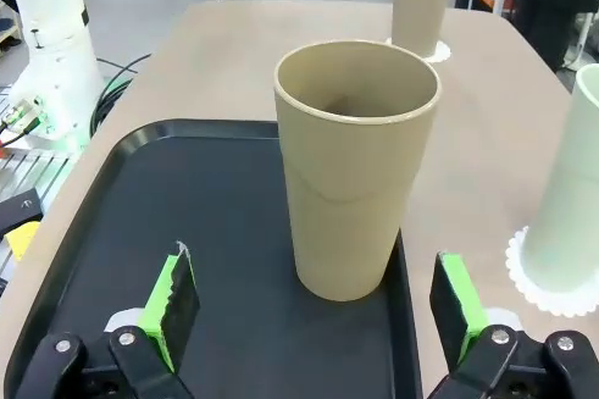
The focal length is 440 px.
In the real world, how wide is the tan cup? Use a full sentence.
From the image, the width of the tan cup is estimated at 7 cm.

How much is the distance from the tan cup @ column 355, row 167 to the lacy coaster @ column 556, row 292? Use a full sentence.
As the crow flies, the tan cup to the lacy coaster is 21 cm.

